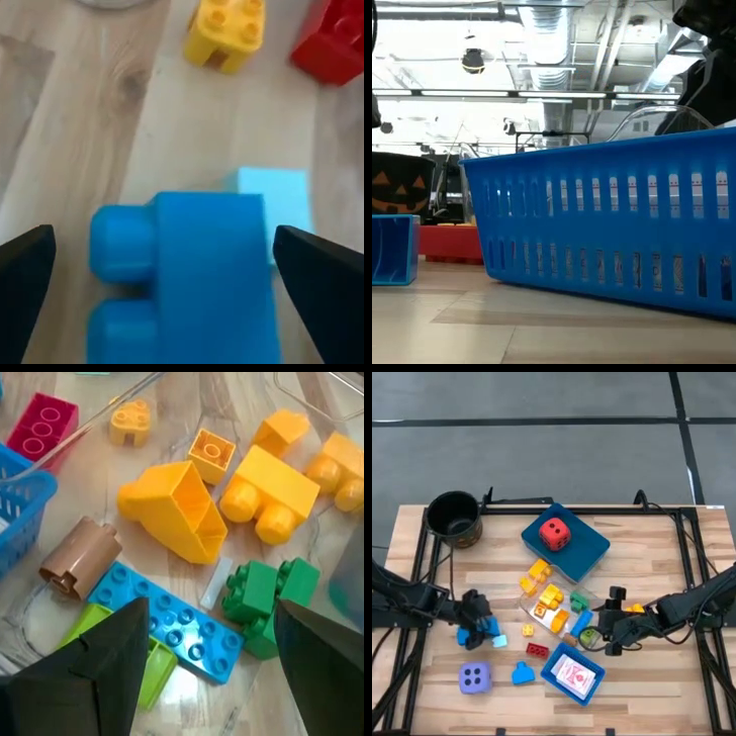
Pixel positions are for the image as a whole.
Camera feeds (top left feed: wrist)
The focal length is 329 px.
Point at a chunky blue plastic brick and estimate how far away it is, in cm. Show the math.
Pixel: (192, 268)
Edges: (99, 278), (271, 278)
Apparent span = 271 - 99 = 172 px
Physical span ≈ 5.6 cm
Distance = focal length × physical span / apparent span = 329 × 5.6 / 172 = 10.7 cm
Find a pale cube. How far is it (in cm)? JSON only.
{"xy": [277, 200], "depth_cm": 13.3}
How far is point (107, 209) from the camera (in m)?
0.111
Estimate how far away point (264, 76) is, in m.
0.168
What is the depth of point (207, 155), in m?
0.150
